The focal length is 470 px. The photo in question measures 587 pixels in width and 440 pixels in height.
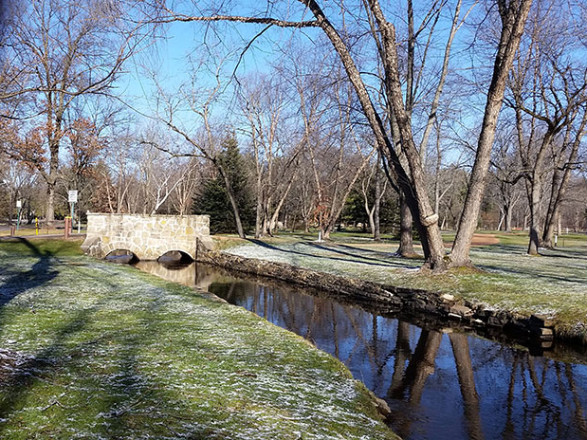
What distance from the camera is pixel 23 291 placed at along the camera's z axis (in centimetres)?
864

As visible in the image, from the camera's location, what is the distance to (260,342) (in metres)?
6.19

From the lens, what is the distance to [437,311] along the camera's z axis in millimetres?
10167

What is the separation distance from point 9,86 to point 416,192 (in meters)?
8.39

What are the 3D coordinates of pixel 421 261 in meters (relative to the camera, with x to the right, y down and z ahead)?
(4.33, 1.39, 15.86)

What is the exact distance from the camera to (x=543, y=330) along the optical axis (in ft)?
26.7

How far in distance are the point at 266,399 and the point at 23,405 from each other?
195cm

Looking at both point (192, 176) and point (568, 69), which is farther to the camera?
point (192, 176)

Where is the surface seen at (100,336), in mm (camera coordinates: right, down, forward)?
(-2428, 1458, 5884)

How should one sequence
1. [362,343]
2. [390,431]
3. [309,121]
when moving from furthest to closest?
[309,121]
[362,343]
[390,431]

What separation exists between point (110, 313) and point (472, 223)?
28.7 feet

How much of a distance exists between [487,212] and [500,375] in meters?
69.4

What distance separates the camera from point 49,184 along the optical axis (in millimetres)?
28875

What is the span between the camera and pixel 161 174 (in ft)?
139

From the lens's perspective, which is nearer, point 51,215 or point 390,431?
point 390,431

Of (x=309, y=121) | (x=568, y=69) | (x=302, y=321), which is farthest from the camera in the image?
(x=309, y=121)

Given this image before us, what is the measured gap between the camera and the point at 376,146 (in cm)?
2152

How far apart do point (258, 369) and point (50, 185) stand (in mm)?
28202

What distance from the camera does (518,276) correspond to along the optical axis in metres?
11.9

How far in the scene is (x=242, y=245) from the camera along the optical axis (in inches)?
861

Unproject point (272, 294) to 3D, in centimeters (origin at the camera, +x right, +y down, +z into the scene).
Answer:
(-59, 209, 1319)

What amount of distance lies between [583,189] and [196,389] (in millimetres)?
58145
